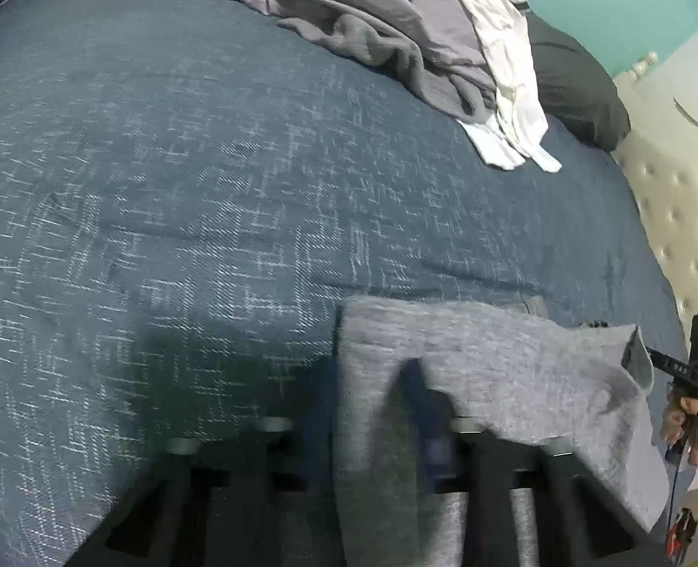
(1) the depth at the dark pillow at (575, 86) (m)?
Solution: 0.558 m.
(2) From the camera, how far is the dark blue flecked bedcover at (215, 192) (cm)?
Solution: 14.3 cm.
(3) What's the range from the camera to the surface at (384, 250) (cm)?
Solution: 17.4 cm.
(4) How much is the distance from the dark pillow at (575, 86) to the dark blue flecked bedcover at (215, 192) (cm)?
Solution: 94.9 cm.
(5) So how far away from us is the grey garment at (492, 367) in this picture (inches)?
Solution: 5.7 in.
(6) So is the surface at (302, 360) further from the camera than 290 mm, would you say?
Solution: No.
